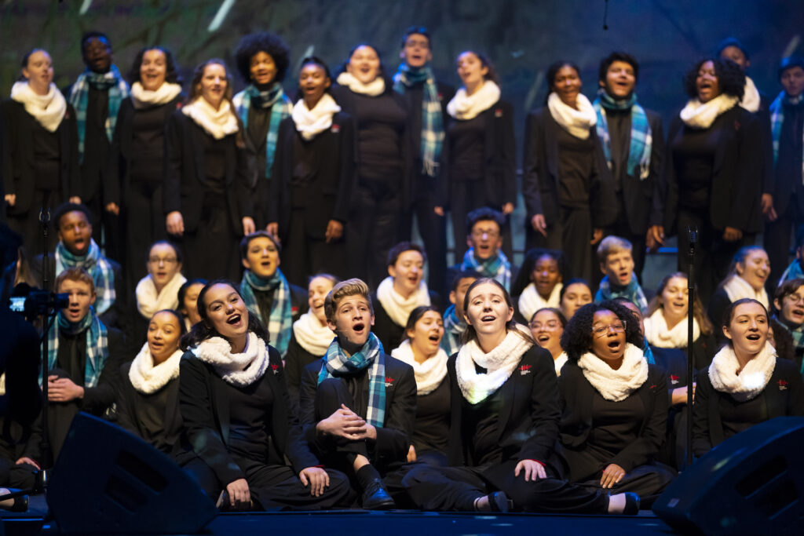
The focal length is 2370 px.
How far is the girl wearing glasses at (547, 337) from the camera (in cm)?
1220.3
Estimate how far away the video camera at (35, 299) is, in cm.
805.5
